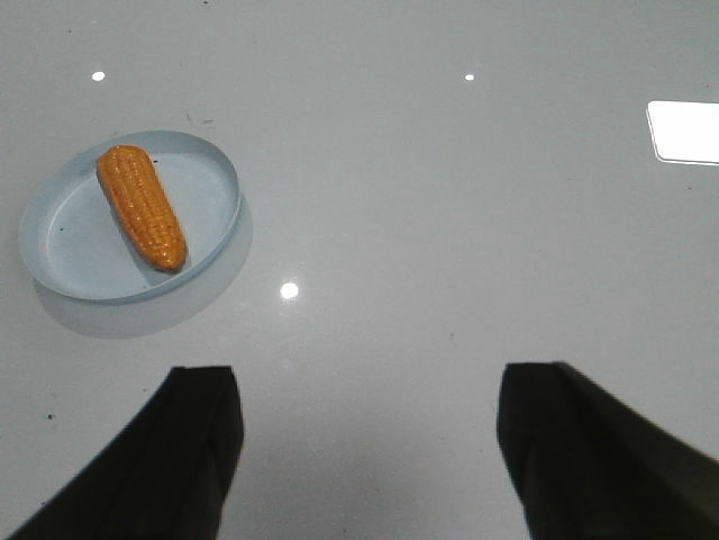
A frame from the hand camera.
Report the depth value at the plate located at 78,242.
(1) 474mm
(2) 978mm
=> (1) 474mm
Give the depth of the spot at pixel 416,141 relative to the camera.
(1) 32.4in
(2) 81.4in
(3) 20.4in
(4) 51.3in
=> (3) 20.4in
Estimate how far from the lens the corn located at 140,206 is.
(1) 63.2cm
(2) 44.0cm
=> (2) 44.0cm
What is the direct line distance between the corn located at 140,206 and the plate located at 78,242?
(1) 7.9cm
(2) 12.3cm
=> (1) 7.9cm
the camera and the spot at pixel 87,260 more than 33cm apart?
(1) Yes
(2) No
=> (1) Yes
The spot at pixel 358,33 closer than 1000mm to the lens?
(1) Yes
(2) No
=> (1) Yes
